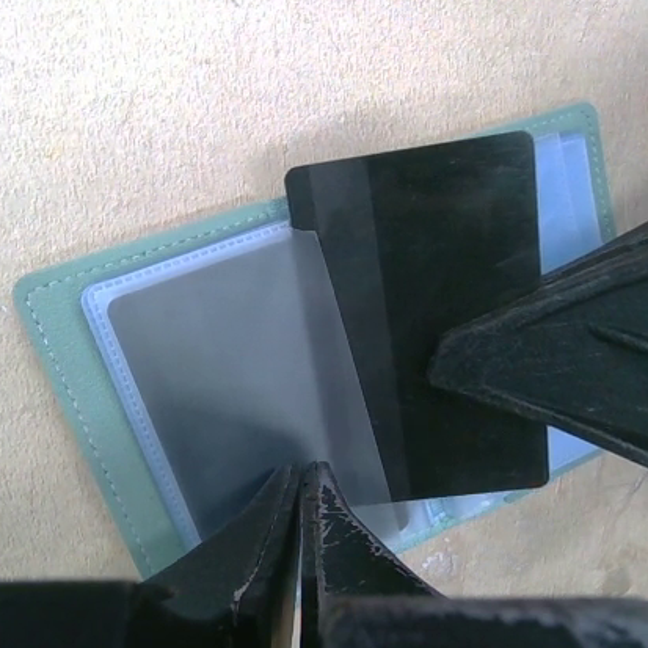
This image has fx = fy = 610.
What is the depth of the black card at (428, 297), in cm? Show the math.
True size: about 8.6 cm
Endpoints: (407, 151), (458, 493)
Apparent size = sqrt((458 - 407)^2 + (493 - 151)^2) = 346 px
Distance = focal length * true size / apparent size = 610 * 8.6 / 346 = 15.2 cm
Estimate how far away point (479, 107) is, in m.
0.163
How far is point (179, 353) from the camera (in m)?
0.143
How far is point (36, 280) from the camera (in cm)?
13.1
